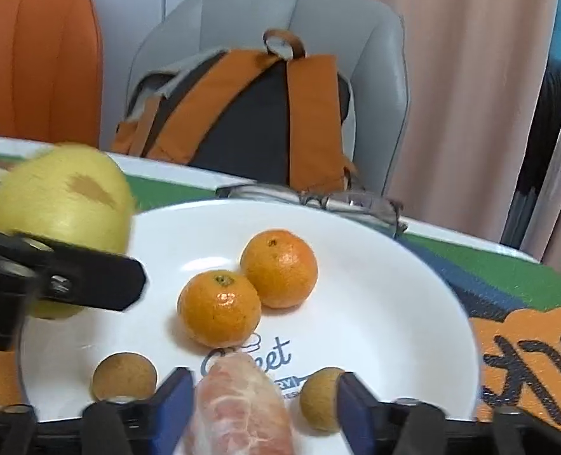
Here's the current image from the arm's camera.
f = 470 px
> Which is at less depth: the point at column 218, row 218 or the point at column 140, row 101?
point at column 218, row 218
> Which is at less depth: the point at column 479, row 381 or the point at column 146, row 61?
point at column 479, row 381
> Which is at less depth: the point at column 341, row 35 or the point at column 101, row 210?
point at column 101, row 210
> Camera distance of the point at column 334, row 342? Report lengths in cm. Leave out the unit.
23.7
